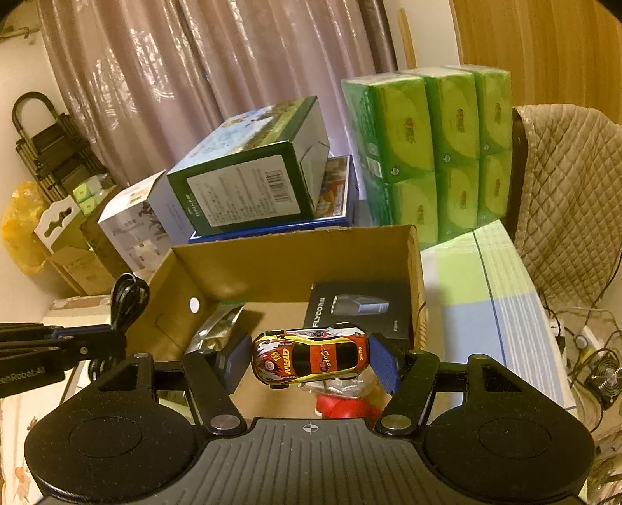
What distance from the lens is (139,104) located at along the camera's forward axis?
1.20 m

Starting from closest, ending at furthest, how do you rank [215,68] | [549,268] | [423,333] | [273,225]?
[423,333] → [273,225] → [549,268] → [215,68]

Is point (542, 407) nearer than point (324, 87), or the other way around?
point (542, 407)

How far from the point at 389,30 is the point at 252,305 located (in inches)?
46.79

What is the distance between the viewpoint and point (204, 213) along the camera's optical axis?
0.43 m

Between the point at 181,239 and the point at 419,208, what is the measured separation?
1.451 ft

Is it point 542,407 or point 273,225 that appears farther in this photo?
point 273,225

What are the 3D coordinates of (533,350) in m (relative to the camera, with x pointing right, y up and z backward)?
(0.275, -0.101, -0.272)

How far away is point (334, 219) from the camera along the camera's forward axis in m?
0.41

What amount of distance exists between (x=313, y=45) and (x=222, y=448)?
136.1cm

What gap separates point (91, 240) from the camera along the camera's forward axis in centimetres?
94.6

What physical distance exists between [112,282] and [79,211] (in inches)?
20.65

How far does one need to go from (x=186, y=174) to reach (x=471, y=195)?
0.43 metres

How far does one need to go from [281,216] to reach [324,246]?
0.11 meters

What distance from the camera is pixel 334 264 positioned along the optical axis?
0.36 metres

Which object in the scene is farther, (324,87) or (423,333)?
(324,87)

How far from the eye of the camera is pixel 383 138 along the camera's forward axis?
0.32 metres

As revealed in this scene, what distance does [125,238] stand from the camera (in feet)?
1.61

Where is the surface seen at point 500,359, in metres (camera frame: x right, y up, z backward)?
(0.226, -0.109, -0.283)

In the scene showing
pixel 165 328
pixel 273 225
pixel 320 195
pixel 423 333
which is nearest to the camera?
pixel 423 333

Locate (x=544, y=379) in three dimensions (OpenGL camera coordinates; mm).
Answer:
(275, -131, -242)

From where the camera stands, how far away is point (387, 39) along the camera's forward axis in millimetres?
899

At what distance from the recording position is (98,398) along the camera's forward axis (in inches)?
2.15
